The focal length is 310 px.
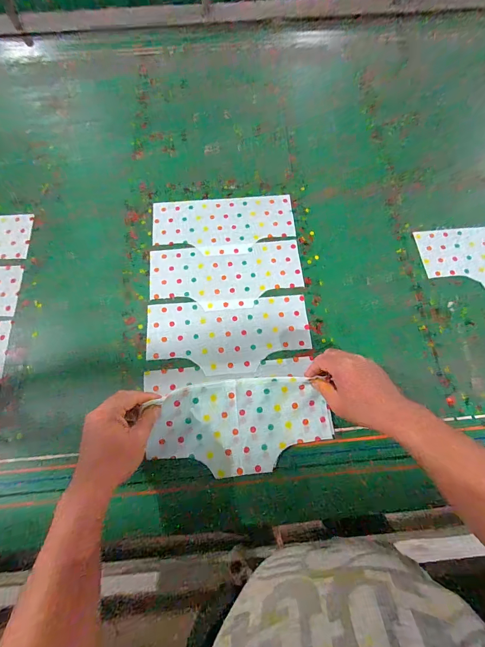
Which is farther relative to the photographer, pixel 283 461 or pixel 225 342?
pixel 225 342

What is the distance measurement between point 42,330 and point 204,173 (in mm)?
477

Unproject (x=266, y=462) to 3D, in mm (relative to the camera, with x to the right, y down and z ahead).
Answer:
(36, 215, 484)

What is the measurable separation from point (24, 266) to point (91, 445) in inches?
16.75

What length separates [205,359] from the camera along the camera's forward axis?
541 millimetres

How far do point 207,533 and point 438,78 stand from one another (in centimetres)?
115.2

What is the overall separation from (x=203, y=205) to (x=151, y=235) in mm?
126

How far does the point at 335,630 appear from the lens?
25.8cm

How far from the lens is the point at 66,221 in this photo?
0.662m

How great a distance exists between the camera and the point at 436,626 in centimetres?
26.1

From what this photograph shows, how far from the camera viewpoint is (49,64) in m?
0.847

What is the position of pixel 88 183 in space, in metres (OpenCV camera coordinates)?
(-0.343, -0.312, 0.699)

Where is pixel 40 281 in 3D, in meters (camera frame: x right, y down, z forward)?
(-0.386, -0.080, 0.601)

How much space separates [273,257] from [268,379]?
0.249 m

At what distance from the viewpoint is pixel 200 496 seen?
451 millimetres

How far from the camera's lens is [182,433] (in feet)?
1.544

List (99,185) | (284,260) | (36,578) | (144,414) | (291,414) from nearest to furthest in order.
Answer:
(36,578)
(144,414)
(291,414)
(284,260)
(99,185)

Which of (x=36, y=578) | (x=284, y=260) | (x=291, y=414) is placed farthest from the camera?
(x=284, y=260)

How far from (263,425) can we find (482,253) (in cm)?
54.7

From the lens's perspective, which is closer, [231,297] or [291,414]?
[291,414]

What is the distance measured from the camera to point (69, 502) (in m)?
0.359

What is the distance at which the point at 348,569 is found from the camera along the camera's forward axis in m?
0.318

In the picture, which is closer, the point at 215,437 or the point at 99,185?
the point at 215,437
